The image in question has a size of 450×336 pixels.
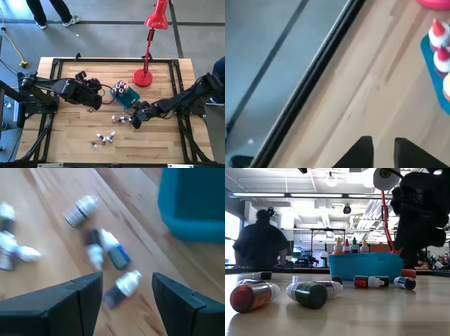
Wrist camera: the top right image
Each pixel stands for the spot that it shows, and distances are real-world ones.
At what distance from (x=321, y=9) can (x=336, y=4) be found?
12.3cm

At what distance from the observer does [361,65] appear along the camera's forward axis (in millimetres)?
500

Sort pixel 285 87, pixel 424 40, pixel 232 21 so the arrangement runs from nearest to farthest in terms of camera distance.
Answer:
pixel 424 40, pixel 285 87, pixel 232 21

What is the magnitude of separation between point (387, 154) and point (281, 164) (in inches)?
8.60

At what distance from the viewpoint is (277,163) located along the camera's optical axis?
519 mm

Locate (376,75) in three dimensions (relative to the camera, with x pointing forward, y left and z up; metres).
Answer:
(0.474, -0.070, 0.015)

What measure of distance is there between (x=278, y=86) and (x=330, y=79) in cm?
144.1

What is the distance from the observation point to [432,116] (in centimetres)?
39.1

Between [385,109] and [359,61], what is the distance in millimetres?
115

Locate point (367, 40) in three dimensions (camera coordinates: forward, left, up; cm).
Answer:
(51.4, -5.9, 8.2)

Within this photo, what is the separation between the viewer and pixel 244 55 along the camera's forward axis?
2.270 m

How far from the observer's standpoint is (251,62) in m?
2.183

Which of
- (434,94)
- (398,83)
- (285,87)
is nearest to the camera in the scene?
(434,94)

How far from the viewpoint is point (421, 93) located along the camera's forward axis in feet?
1.360

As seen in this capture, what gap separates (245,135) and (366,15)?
162.1 centimetres

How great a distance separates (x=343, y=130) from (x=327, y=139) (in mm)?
35

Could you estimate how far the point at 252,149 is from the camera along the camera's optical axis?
1817 millimetres

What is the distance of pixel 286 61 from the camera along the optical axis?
1.962 metres

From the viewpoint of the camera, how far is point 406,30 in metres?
0.475

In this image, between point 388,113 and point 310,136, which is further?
point 310,136

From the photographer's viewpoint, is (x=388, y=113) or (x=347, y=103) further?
(x=347, y=103)

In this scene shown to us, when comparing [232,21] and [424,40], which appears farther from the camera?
[232,21]

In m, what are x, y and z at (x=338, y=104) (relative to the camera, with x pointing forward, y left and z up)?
(0.495, -0.003, -0.039)
